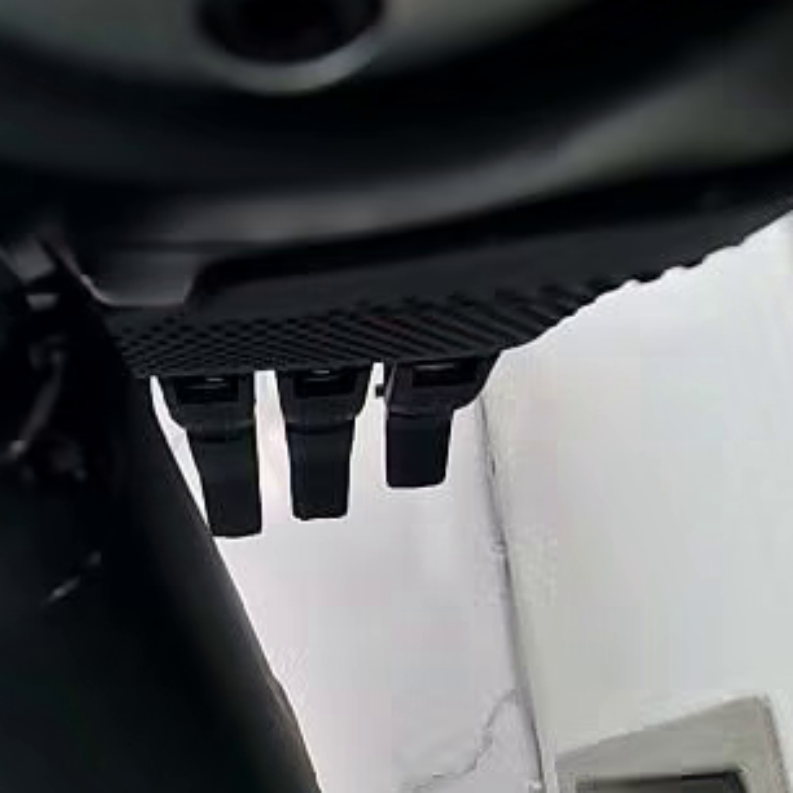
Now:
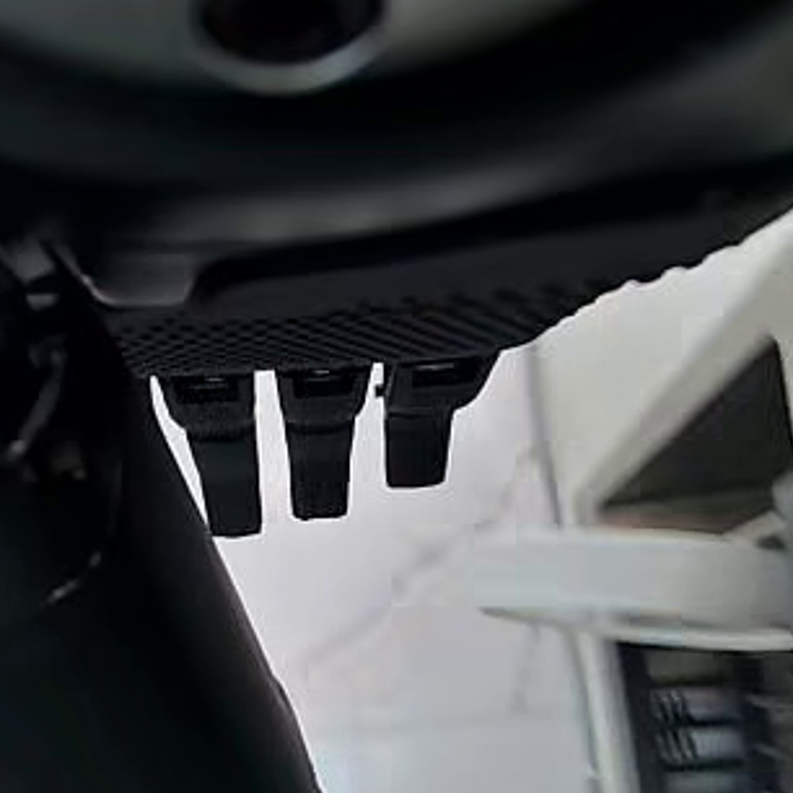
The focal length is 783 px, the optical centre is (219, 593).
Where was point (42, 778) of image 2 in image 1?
on the gripper
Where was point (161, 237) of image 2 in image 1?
on the gripper
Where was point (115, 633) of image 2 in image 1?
on the gripper
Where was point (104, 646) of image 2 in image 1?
on the gripper
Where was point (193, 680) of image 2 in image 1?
on the gripper
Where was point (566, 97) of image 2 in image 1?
on the gripper
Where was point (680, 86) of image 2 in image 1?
on the gripper
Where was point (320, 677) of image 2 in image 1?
out of view
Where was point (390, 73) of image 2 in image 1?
on the gripper
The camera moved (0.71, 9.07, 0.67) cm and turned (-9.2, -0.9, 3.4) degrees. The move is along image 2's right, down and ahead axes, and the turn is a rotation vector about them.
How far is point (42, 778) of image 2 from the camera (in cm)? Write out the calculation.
In image 1: it moves with the camera, so can't triangulate
Depth ≈ 6.9 cm
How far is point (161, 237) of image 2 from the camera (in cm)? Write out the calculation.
In image 1: it moves with the camera, so can't triangulate
Depth ≈ 5.5 cm
